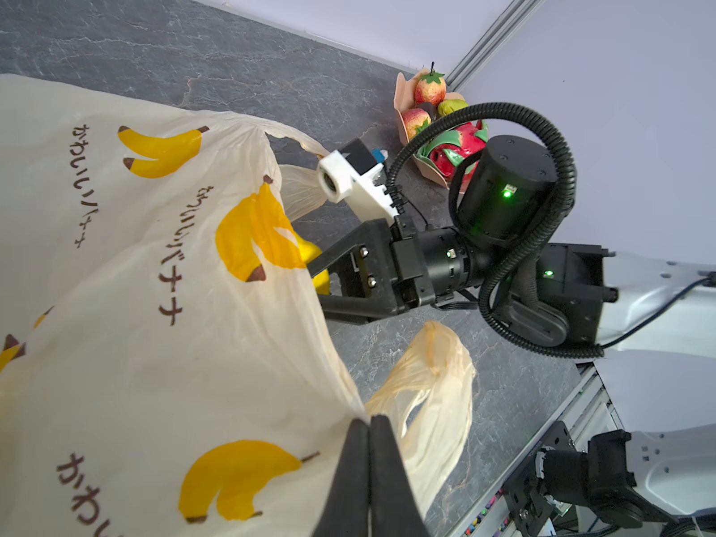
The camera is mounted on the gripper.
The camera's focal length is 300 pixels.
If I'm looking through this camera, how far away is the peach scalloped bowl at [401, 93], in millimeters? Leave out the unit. 528
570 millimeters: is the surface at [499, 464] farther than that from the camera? no
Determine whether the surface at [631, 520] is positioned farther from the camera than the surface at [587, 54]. no
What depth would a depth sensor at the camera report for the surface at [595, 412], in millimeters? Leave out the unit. 604
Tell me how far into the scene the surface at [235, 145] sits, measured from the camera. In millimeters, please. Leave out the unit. 192
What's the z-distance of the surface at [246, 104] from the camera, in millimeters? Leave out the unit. 404
